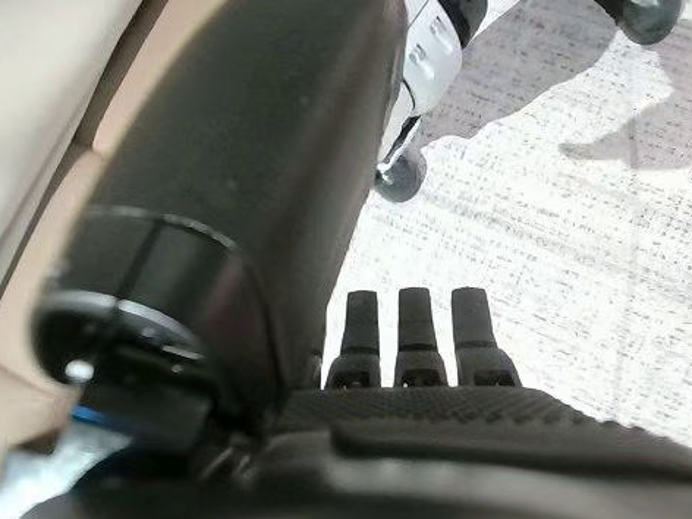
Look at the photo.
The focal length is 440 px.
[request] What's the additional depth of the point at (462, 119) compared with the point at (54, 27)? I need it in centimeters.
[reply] 24.4
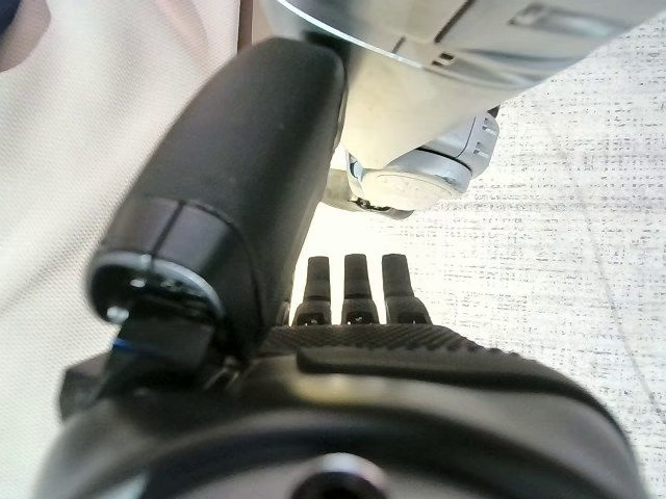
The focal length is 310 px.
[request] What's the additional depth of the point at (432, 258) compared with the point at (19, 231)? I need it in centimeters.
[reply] 32.0
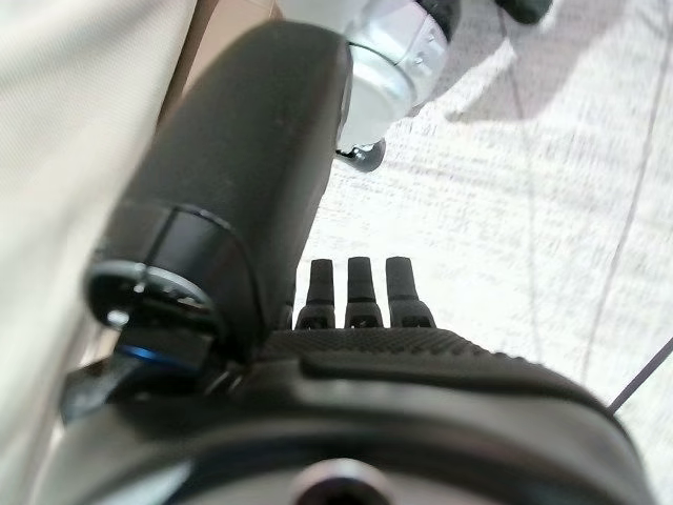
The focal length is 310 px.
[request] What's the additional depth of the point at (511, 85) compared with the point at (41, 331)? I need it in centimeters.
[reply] 17.9
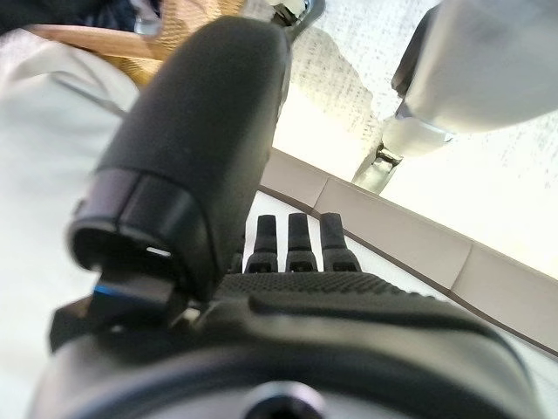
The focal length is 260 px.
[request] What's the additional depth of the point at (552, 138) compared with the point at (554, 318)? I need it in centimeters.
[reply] 10.2
